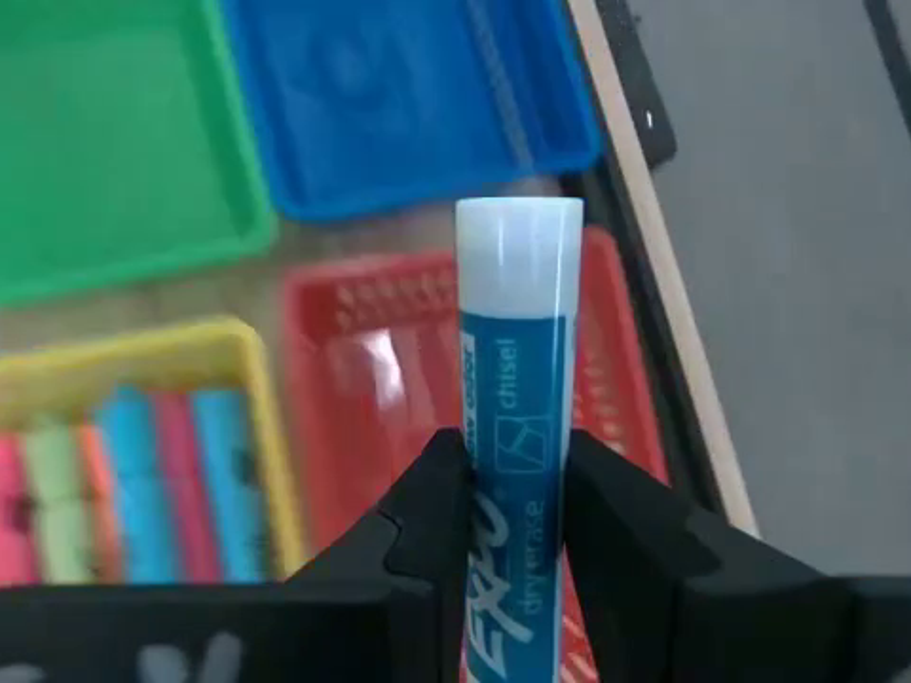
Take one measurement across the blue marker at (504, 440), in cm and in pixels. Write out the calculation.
Real span ≈ 1.5 cm
Edge pixels: (465, 440), (568, 440)
Span in the image = 568 - 465 = 103 px
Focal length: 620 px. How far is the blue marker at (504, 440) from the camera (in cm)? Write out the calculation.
Depth = focal length · real span / span in the image = 620 · 1.5 / 103 = 9.0 cm
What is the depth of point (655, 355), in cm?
25.8
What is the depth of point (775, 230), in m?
1.313
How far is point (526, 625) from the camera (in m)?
0.093
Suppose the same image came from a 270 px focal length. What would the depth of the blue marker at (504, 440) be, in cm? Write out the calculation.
Depth = focal length · real span / span in the image = 270 · 1.5 / 103 = 3.9 cm
